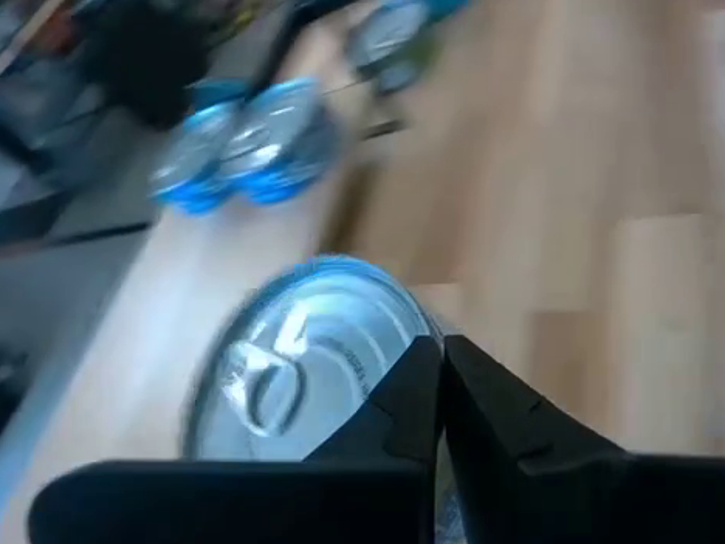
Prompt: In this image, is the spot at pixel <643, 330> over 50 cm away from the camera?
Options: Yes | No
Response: No

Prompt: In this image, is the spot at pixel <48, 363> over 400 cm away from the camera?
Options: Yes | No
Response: No

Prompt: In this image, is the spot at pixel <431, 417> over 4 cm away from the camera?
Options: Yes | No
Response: Yes

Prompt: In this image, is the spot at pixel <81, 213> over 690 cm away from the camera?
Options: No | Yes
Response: No

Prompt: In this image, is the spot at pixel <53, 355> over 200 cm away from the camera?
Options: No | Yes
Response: Yes

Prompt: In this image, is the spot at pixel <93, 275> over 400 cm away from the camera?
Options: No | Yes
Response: No

